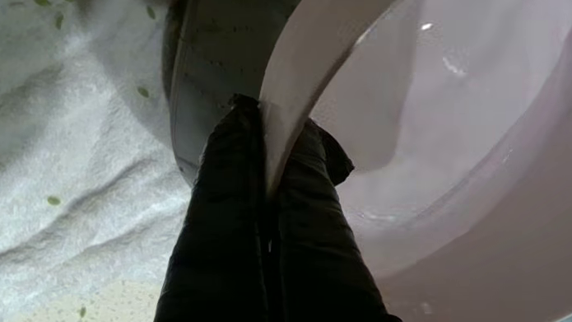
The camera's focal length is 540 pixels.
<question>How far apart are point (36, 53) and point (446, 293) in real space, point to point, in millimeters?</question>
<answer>242 mm</answer>
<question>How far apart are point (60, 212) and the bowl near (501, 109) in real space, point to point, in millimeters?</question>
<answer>271 mm</answer>
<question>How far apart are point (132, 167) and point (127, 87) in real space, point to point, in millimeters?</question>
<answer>57 mm</answer>
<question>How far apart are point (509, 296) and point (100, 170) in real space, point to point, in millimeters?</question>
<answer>252 mm</answer>
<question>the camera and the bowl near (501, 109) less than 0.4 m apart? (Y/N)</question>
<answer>Y</answer>
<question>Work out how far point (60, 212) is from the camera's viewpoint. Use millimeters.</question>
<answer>338 mm</answer>
